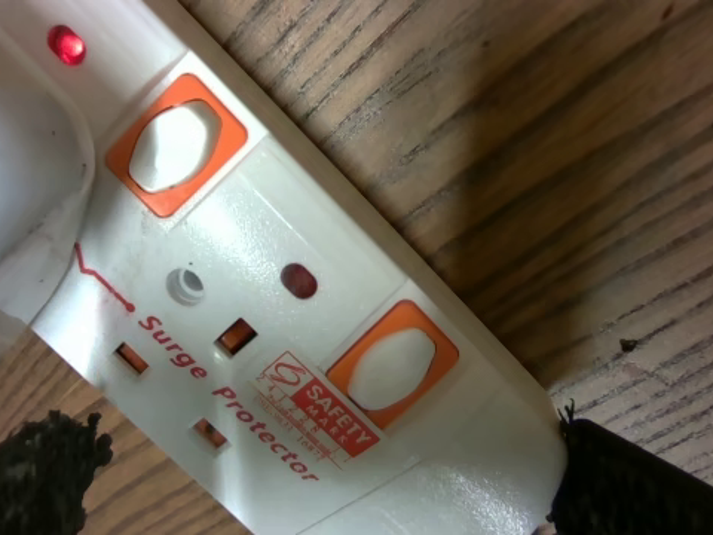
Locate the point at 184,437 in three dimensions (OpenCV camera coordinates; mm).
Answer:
(-37, 36, 100)

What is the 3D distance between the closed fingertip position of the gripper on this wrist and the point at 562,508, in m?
0.048

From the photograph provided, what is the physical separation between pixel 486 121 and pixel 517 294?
37 millimetres

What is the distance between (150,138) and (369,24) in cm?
4.6

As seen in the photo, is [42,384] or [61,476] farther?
[42,384]

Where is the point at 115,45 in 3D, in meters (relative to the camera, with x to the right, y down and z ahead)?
(-0.041, -0.038, 0.079)

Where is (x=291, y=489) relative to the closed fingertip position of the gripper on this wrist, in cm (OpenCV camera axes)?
(-0.7, 1.1, 0.4)

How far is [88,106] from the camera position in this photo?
79 millimetres

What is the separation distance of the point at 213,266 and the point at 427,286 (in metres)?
0.040

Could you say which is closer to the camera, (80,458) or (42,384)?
(80,458)

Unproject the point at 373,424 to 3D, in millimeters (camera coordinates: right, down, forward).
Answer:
(3, 29, 91)

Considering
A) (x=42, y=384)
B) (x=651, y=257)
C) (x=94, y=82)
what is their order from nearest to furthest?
(x=94, y=82), (x=651, y=257), (x=42, y=384)

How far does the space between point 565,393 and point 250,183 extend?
0.274ft

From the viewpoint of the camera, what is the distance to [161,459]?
139mm

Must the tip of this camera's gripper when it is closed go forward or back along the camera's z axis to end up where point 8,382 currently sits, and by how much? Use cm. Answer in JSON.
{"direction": "forward", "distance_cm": 4.4}

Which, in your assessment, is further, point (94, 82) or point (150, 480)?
point (150, 480)

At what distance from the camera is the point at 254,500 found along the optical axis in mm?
102

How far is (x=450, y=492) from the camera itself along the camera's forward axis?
93 millimetres

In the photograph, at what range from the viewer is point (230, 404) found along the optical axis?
0.095 m

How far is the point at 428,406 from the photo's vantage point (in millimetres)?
90

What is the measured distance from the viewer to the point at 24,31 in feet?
0.248

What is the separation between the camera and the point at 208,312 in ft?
0.291

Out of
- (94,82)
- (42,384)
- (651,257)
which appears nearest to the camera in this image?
(94,82)

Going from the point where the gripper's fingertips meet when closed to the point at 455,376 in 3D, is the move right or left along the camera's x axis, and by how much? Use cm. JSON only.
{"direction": "right", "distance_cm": 2.4}

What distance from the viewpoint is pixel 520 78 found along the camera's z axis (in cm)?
9.1

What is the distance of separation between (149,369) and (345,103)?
0.220 feet

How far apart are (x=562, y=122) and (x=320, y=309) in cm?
5.7
